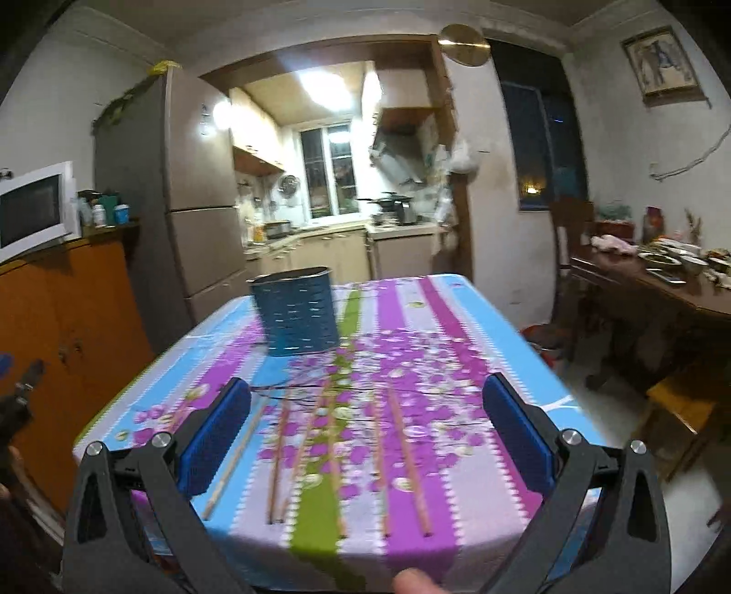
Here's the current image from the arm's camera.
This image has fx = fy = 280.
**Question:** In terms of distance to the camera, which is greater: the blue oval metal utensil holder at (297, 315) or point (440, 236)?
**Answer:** point (440, 236)

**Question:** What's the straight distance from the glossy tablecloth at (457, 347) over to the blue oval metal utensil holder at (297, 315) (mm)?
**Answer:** 278 mm

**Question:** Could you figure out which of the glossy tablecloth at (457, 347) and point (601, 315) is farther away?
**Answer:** point (601, 315)

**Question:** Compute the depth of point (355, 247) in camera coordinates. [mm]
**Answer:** 3287 mm

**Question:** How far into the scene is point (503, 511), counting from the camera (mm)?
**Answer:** 171 mm

